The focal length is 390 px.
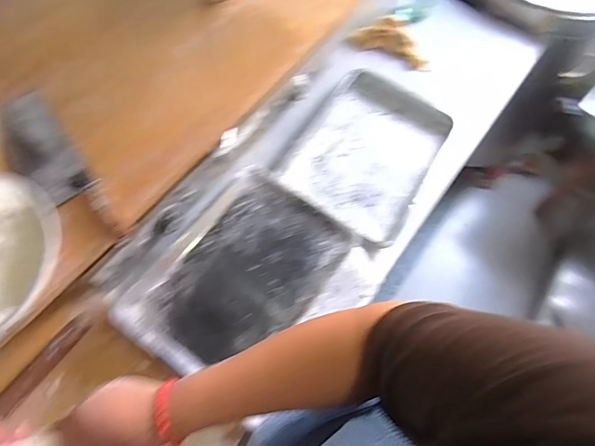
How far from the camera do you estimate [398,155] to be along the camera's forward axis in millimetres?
854

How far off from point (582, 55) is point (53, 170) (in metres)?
1.464

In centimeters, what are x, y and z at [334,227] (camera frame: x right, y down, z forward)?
(6.3, 0.8, 66.7)

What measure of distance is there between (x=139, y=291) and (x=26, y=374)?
21.4 cm

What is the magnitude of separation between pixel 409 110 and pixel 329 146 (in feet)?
0.684

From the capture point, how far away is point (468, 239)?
1671 millimetres

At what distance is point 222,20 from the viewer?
2.391 ft

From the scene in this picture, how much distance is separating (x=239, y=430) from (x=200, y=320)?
177 millimetres

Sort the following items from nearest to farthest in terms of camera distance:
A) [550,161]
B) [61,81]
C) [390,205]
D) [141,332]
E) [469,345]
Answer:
[469,345] → [141,332] → [61,81] → [390,205] → [550,161]

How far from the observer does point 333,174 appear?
836 millimetres

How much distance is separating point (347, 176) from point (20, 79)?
605 mm

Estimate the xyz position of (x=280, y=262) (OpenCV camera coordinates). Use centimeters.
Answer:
(-2.8, 6.6, 64.2)

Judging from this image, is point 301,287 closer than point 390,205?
Yes

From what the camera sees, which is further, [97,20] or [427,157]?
[427,157]

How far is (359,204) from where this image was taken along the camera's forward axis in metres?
0.806

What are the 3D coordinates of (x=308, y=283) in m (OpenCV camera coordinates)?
(0.018, 0.097, 0.629)

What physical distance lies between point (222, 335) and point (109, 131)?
14.33 inches

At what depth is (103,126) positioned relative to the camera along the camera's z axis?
615 millimetres

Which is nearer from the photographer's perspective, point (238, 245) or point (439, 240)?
point (238, 245)

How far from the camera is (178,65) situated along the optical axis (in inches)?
26.89

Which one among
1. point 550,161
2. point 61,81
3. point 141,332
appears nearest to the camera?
point 141,332

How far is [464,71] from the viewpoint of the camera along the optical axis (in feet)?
3.308

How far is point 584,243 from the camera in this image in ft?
5.153
